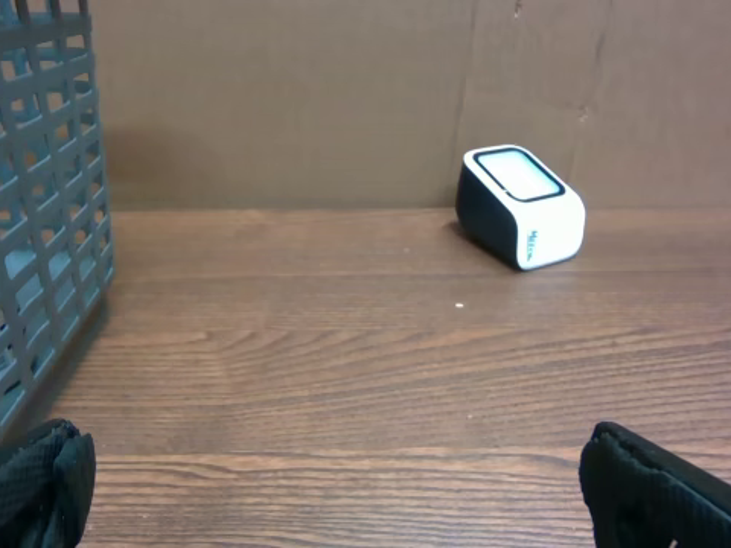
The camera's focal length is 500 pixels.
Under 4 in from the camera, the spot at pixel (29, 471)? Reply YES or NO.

YES

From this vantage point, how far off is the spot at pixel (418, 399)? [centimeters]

34.4 cm

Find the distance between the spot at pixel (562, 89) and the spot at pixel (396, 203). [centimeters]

22.8 cm

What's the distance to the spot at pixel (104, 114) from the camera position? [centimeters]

55.2 cm

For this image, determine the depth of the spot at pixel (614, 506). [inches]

3.5 in

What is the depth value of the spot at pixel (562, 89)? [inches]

23.0 in

